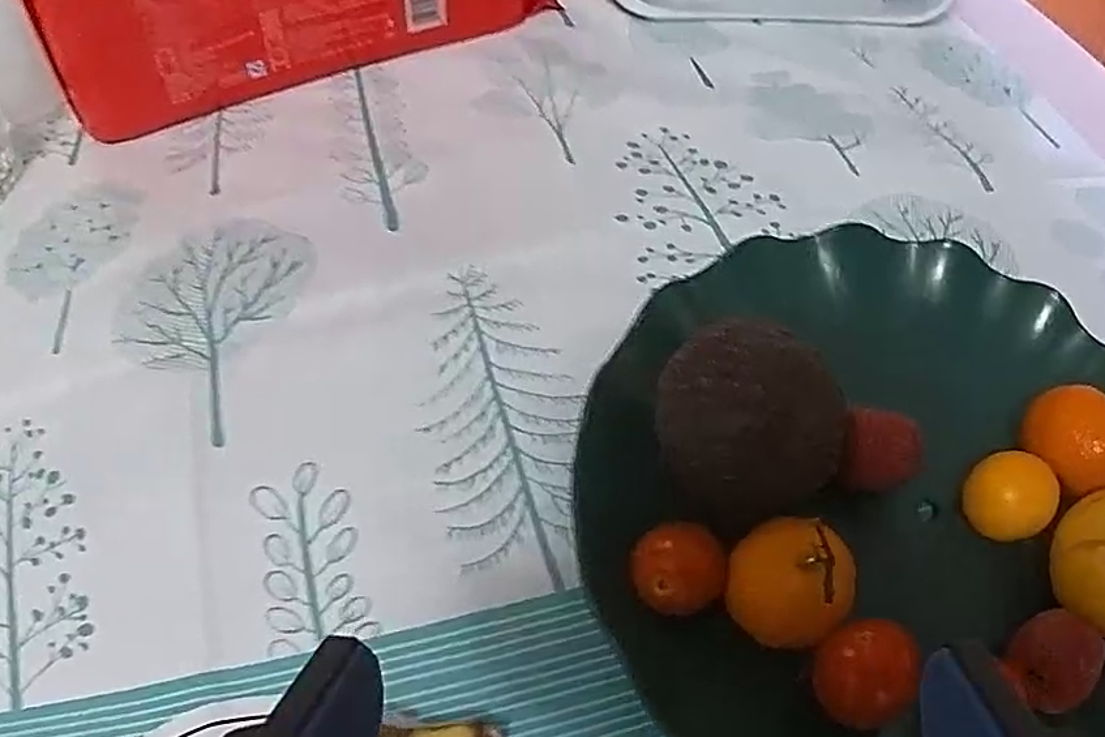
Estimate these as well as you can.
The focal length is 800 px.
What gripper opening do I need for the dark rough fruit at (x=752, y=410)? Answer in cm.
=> 5.8
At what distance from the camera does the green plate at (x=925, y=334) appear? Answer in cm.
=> 31.0
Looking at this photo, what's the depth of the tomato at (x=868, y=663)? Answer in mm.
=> 213
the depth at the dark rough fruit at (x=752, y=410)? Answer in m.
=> 0.231
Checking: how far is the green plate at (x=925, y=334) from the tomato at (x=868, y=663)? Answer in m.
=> 0.152
